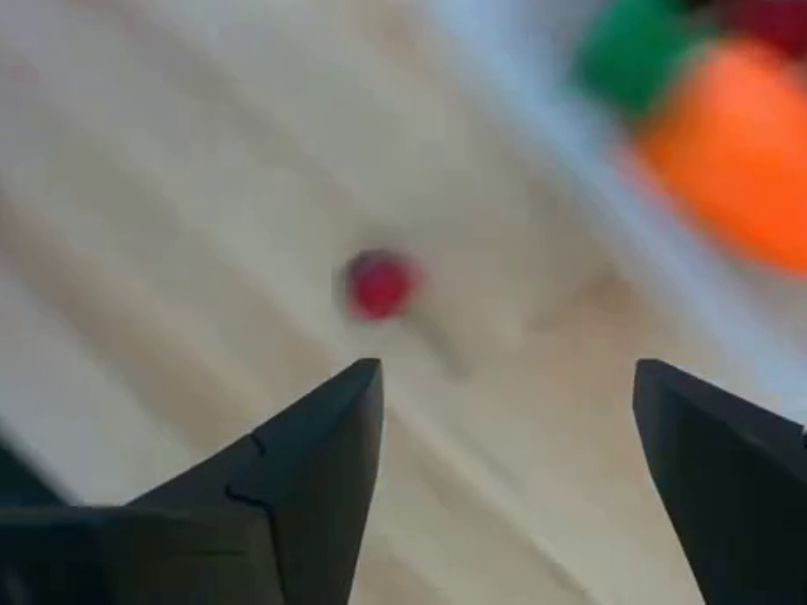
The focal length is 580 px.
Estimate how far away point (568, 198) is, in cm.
18.3
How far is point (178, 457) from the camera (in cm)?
23.3
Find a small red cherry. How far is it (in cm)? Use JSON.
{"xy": [379, 286], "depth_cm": 18.7}
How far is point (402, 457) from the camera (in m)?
0.213
